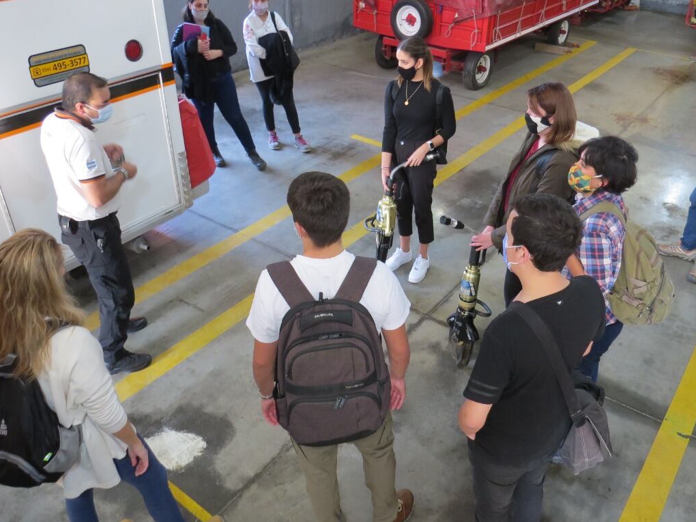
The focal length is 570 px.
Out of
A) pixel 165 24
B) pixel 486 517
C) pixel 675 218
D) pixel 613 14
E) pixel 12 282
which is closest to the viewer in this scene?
pixel 12 282

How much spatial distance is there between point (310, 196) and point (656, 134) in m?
6.98

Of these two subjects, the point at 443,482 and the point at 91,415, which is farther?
the point at 443,482

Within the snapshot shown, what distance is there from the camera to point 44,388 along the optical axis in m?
1.98

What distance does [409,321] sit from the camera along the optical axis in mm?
4284

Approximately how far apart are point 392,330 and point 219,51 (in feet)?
14.5

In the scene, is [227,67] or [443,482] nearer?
[443,482]

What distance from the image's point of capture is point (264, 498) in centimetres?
308

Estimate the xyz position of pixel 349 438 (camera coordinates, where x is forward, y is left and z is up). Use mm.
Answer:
(2171, -9, -666)

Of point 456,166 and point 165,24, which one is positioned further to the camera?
point 456,166

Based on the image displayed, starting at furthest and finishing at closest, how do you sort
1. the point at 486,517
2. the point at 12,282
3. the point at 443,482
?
the point at 443,482, the point at 486,517, the point at 12,282

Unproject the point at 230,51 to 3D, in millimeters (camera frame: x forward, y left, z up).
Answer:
(5867, 1184, 2130)

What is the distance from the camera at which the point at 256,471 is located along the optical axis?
10.6 ft

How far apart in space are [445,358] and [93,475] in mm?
2361

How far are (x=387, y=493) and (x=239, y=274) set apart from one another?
2662 mm

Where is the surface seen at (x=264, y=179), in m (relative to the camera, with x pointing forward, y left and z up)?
(6.25, 0.90, 0.88)

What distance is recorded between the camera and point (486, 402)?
1929 mm

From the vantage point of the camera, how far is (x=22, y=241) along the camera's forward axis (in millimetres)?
1928

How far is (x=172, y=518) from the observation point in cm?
254

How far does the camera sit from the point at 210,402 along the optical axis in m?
3.65

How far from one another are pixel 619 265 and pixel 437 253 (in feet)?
8.15

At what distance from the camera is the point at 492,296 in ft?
14.9

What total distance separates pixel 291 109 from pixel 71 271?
3018 millimetres
